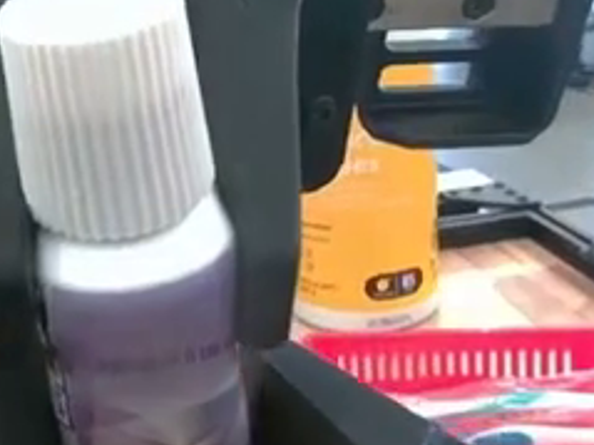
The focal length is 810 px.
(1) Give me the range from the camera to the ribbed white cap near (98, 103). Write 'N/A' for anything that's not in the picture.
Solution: Roughly 6 centimetres.
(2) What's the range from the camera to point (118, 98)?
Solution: Looks like 6 centimetres.
